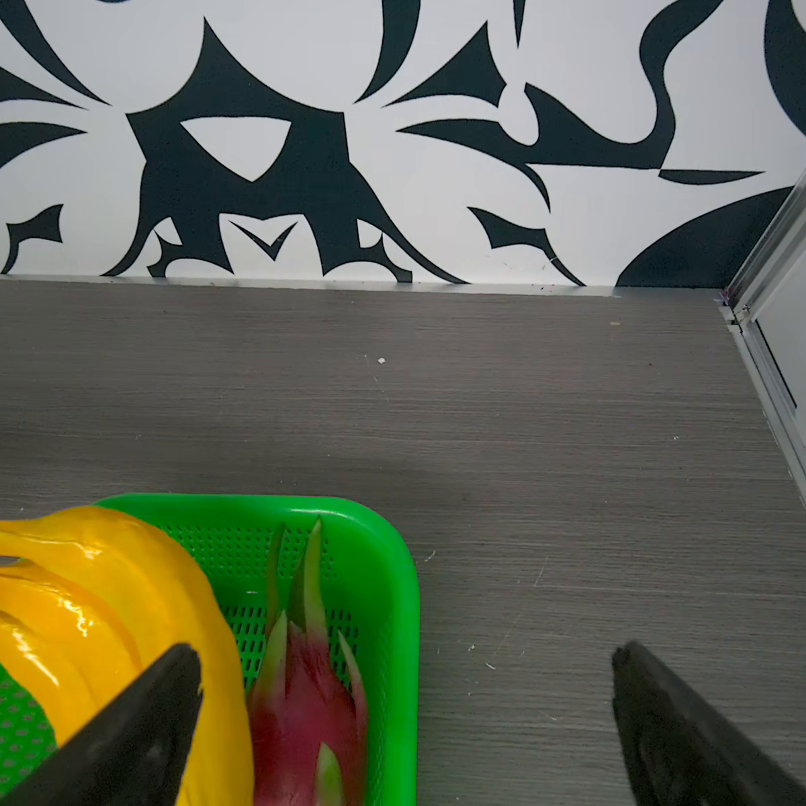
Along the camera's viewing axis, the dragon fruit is 25 centimeters out.
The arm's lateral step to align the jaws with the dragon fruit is 5 centimeters to the left.
